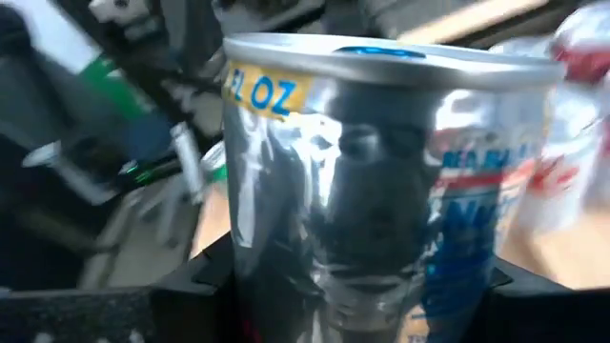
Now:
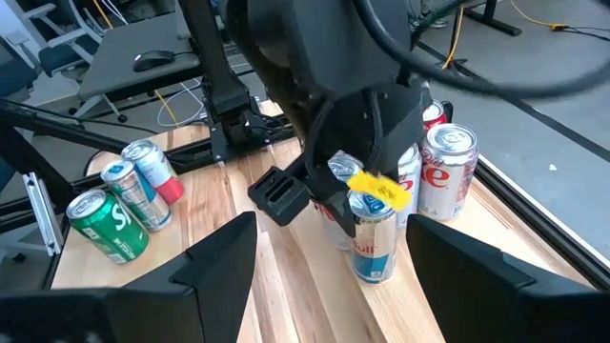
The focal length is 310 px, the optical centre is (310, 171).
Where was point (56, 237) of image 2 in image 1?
[201, 186]
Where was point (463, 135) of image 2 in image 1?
out of view
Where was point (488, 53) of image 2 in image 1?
out of view
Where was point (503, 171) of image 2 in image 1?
out of view
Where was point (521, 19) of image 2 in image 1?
out of view
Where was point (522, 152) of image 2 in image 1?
out of view
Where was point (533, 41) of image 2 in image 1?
out of view
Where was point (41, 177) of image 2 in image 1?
[187, 129]
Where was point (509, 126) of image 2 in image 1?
out of view
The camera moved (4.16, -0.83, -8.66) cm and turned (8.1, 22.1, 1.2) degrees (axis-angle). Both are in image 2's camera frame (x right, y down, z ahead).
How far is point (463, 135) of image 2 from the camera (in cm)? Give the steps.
Same point in image 1: out of view, so can't triangulate
Depth by eye ≈ 36.4 cm
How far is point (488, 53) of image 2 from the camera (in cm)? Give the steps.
Same point in image 1: out of view, so can't triangulate
Depth by eye ≈ 241.2 cm
